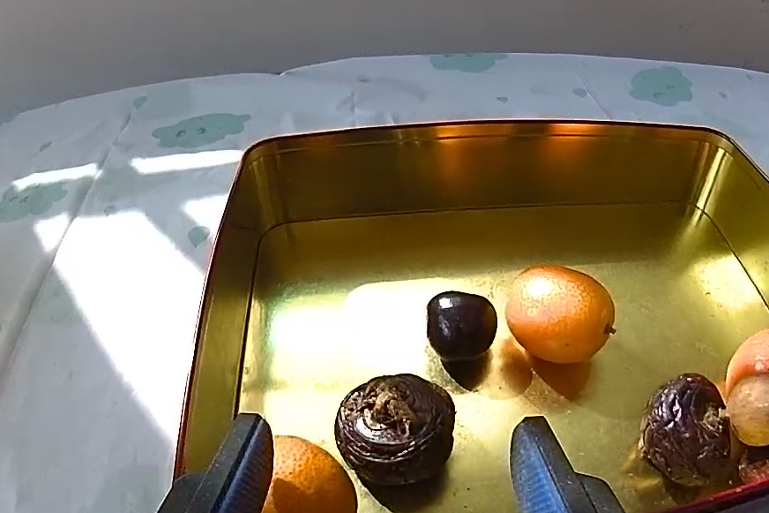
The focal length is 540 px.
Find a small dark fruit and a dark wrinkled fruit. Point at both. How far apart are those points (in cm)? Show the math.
Small dark fruit: at (462, 323), depth ≈ 19.1 cm
Dark wrinkled fruit: at (396, 429), depth ≈ 15.6 cm
Offset across the image ≈ 3.8 cm
Depth offset = 19.1 - 15.6 = 3.5 cm
Total distance = √(offset across the image² + depth offset²) = √(3.8² + 3.5²) = 5.2 cm
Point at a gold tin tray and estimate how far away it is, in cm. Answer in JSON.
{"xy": [475, 182], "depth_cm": 25.3}
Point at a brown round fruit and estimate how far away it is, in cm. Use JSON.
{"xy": [762, 407], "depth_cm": 13.4}
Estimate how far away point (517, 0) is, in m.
0.480
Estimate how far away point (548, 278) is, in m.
0.187
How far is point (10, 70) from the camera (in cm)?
47.8
